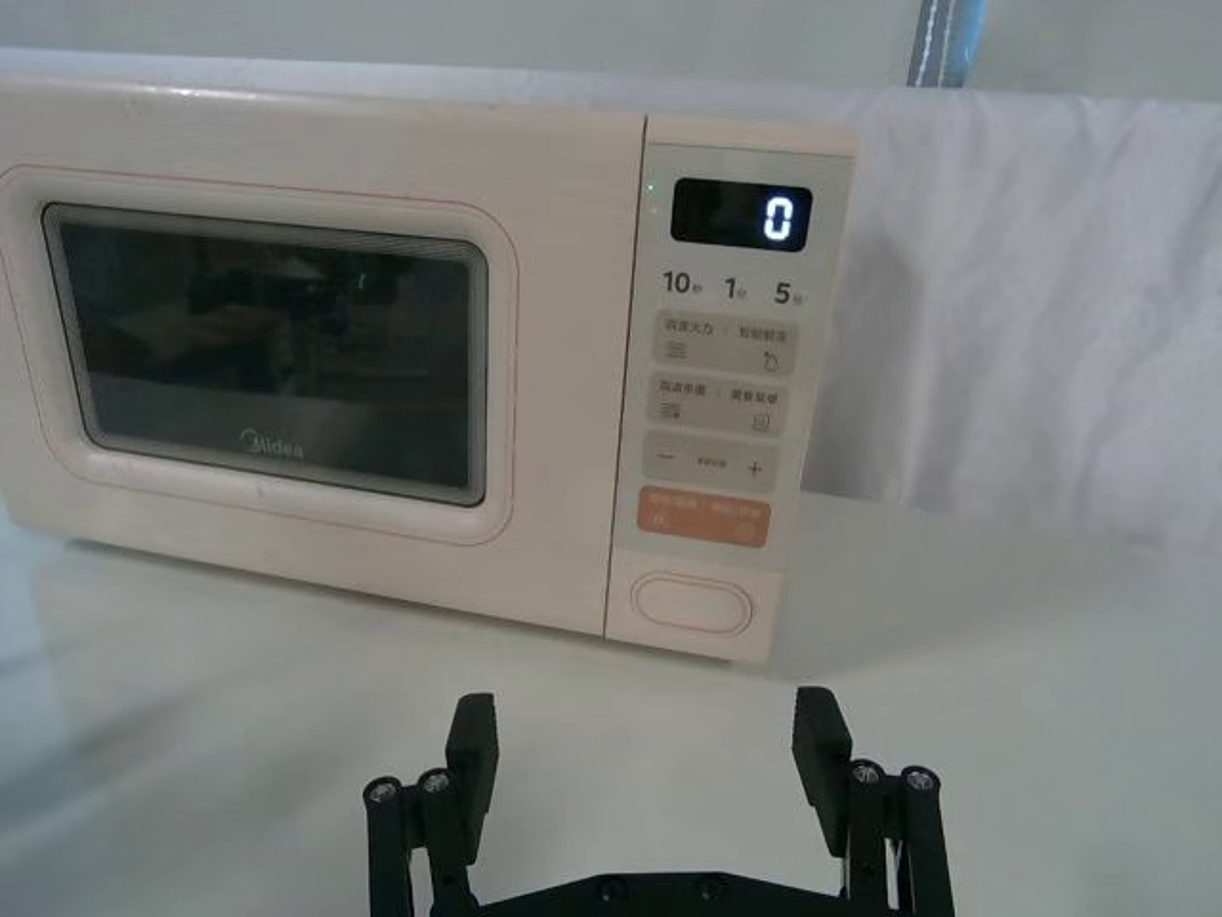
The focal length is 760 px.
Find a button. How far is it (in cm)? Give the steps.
Location: (676, 600)
Opposite edges: (633, 593), (752, 614)
Apparent span = √((752 - 633)² + (614 - 593)²) = 121 px
Actual span ≈ 5.7 cm
Depth = focal length × actual span / apparent span = 760 × 5.7 / 121 = 35.8 cm
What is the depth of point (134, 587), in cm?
40.5
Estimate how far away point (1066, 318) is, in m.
0.580
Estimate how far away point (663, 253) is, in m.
0.304
